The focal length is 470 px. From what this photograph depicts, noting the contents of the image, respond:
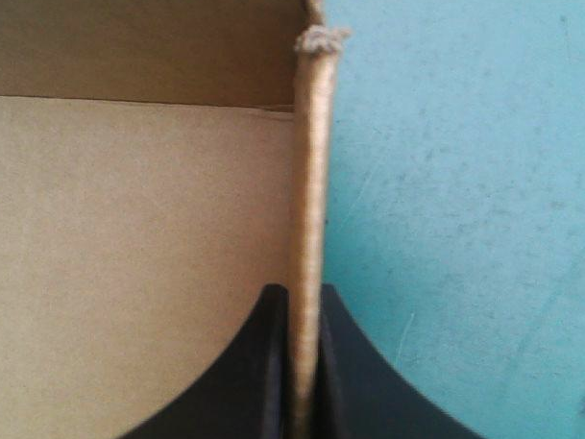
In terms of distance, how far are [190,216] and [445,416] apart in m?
0.111

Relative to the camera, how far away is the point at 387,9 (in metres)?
0.167

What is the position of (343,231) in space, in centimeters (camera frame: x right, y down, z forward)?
(1.9, 0.4, 17.4)

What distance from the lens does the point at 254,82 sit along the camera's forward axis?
0.414 ft

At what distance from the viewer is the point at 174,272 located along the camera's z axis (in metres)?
0.165

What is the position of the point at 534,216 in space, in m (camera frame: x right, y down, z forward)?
(0.086, -0.001, 0.170)

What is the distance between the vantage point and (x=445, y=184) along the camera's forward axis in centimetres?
17.1

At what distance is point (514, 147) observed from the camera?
0.169m

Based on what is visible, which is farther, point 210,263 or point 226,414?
point 210,263

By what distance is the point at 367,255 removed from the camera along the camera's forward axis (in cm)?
17.5

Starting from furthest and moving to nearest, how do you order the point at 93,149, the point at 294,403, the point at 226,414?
the point at 93,149, the point at 294,403, the point at 226,414

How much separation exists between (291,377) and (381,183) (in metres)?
0.097

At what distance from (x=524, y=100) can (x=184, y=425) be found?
0.513ft

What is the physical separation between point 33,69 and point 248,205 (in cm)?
7.3

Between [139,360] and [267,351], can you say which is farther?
[139,360]

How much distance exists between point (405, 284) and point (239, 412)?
11.7 cm

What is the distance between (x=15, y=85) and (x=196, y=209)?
0.066 meters

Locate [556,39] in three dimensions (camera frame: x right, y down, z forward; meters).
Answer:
(0.093, -0.063, 0.165)

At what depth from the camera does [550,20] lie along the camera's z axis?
0.539 feet

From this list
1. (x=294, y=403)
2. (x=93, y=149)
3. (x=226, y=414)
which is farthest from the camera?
(x=93, y=149)

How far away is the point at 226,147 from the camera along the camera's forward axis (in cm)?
15.6

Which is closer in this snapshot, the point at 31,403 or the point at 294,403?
the point at 294,403

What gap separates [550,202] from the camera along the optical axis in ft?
0.557
